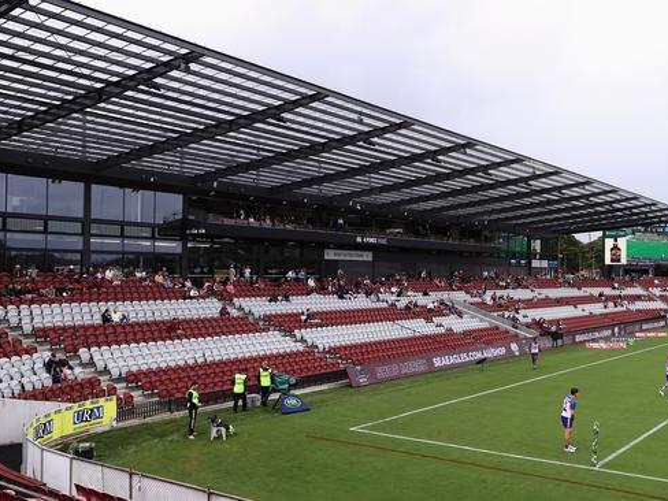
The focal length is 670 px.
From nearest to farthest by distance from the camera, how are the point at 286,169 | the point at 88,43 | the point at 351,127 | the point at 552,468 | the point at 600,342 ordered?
the point at 552,468 → the point at 88,43 → the point at 351,127 → the point at 286,169 → the point at 600,342

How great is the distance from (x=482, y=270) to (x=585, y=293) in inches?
512

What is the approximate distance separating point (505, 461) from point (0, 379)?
1672cm

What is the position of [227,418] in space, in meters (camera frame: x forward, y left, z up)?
(24.29, 3.78, -6.01)

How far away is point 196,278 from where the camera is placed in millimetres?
45582

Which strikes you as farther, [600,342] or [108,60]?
[600,342]

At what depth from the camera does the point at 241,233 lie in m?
45.8

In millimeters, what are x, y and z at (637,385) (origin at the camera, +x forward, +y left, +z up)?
(30323, -14081, -6269)

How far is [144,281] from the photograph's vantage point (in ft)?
129

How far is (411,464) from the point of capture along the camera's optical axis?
1759cm

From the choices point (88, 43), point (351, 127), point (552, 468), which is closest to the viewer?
point (552, 468)

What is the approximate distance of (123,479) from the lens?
13.3m

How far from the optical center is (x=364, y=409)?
25.5 meters

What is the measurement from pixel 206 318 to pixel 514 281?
43734 mm

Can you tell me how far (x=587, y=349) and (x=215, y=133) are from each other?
100 feet

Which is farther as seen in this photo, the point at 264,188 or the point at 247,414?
the point at 264,188

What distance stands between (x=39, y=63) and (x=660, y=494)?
75.5ft

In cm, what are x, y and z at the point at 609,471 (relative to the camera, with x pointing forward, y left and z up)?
(1653, -696, -559)

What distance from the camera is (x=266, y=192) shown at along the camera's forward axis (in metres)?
48.6

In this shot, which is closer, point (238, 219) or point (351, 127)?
point (351, 127)

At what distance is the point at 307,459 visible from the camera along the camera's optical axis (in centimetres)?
1835

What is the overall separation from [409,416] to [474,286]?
40.3 meters

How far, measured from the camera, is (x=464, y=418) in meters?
23.6
